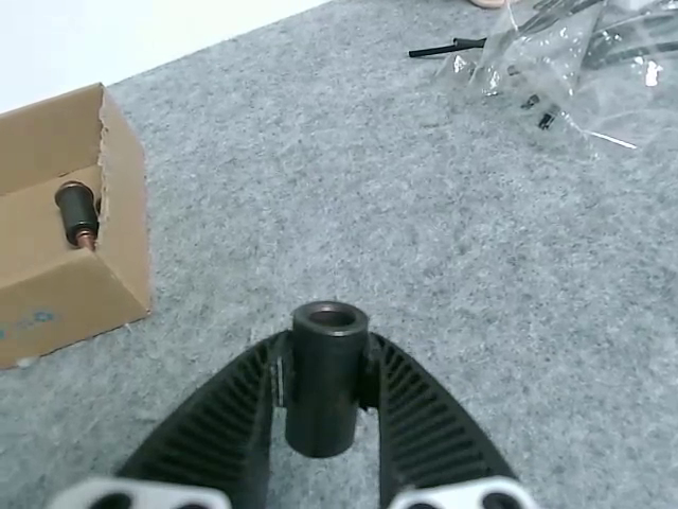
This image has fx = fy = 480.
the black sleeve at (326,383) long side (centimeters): 4.1
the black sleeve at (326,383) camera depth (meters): 0.121
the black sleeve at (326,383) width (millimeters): 21
